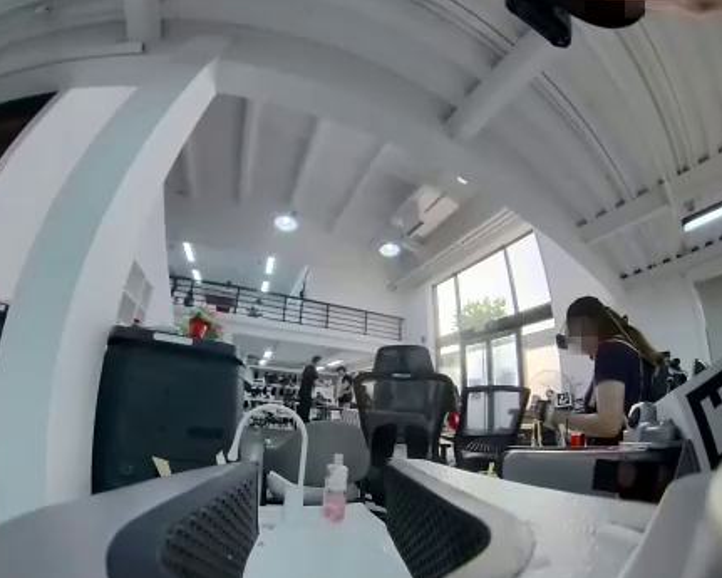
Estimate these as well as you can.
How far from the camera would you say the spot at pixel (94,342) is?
About 47.7 centimetres

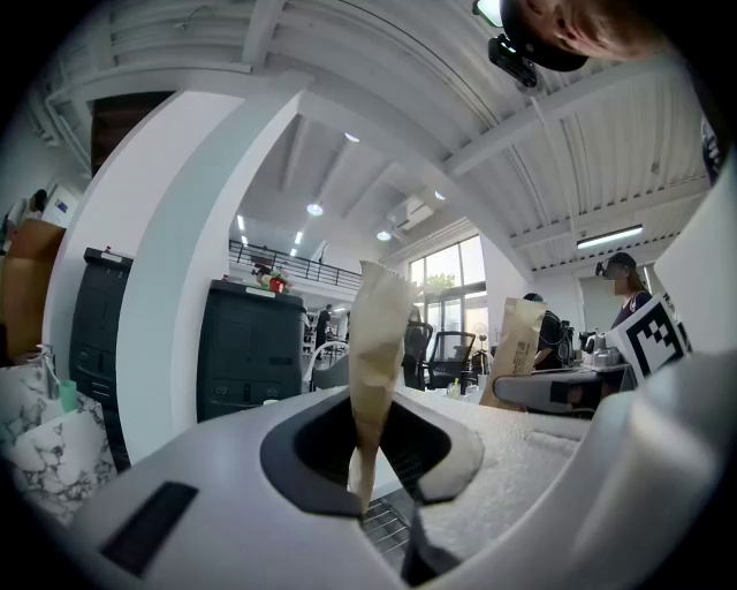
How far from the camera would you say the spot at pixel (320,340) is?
About 478.8 centimetres

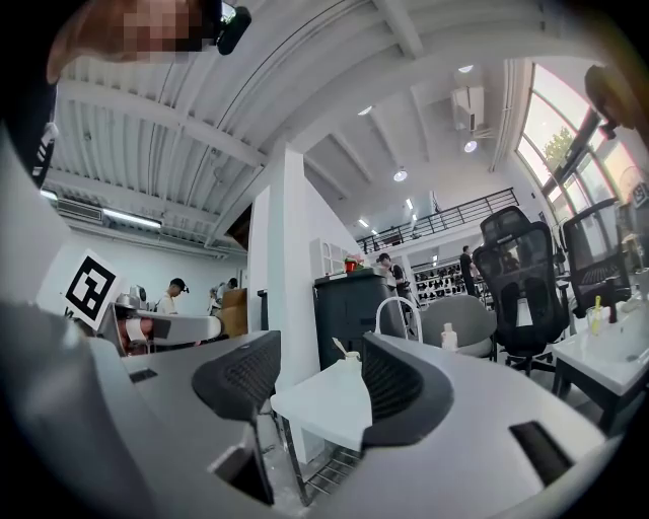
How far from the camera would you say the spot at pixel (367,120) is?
About 359.5 centimetres

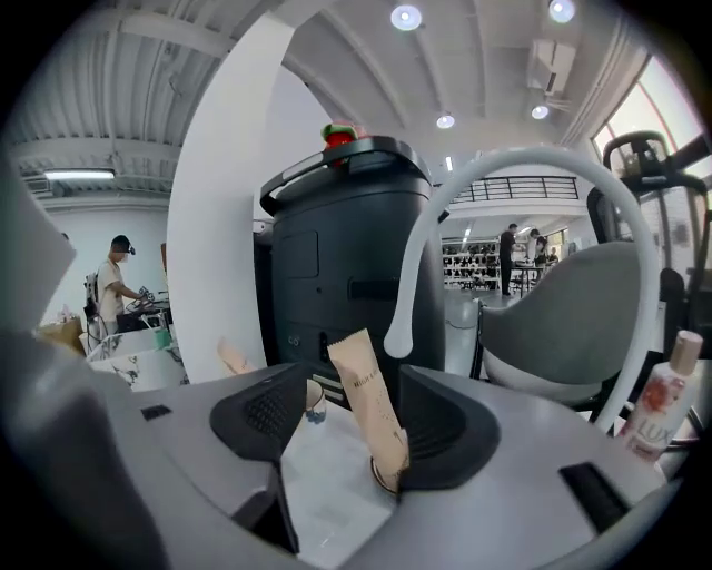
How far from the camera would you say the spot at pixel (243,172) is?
About 39.9 centimetres

